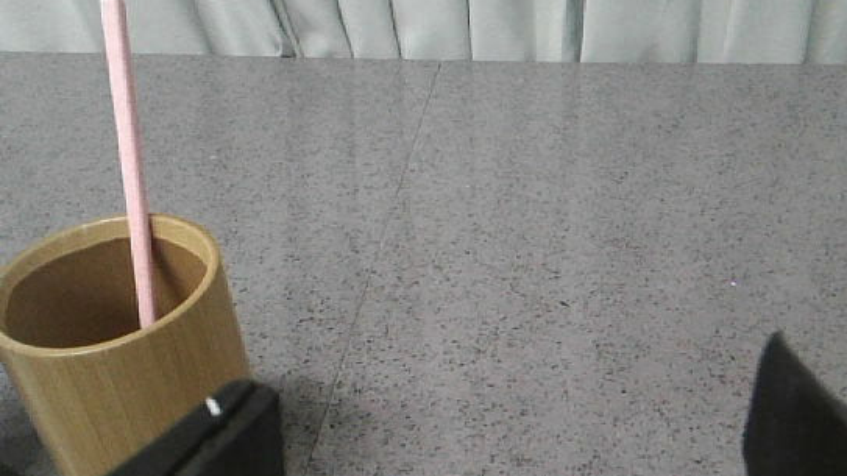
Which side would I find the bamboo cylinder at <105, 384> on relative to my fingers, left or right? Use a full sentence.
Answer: Compared with the jaws, the bamboo cylinder at <105, 384> is off to the left.
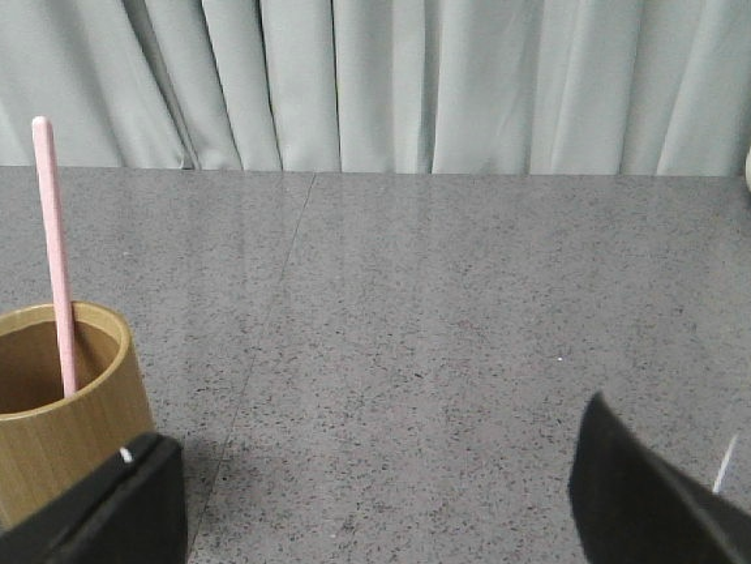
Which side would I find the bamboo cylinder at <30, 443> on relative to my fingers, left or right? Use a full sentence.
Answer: Compared with the jaws, the bamboo cylinder at <30, 443> is off to the left.
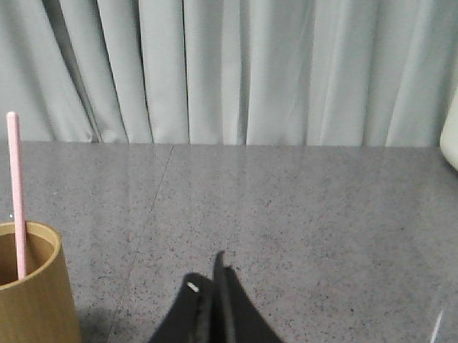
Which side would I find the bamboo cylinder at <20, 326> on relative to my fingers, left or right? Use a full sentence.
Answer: Compared with the jaws, the bamboo cylinder at <20, 326> is off to the left.
